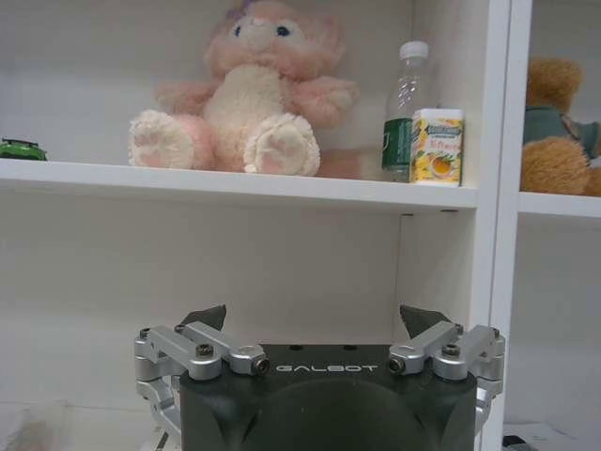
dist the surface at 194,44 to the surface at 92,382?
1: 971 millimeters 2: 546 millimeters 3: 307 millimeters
2
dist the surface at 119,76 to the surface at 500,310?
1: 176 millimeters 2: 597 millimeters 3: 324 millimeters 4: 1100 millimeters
2
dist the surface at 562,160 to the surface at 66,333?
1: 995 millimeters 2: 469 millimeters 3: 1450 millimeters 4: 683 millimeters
4
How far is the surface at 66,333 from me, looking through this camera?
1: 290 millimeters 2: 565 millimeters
2
